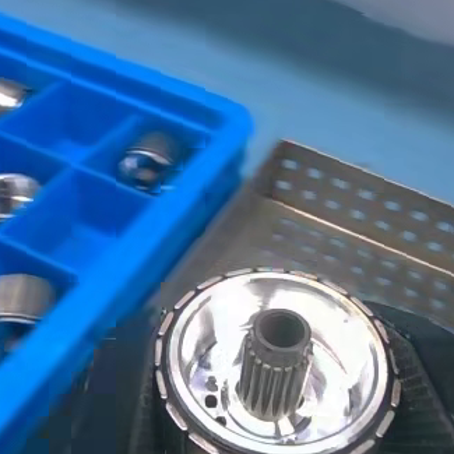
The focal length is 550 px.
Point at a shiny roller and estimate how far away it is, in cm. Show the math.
Pixel: (277, 393)
Opposite edges: (164, 413), (396, 380)
Span in the image = √((396 - 164)² + (413 - 380)²) = 234 px
Actual span ≈ 3.2 cm
Distance from the camera = focal length · actual span / span in the image = 550 · 3.2 / 234 = 7.5 cm
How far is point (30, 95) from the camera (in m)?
0.32
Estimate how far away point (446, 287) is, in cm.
29.5
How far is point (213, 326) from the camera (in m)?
0.09
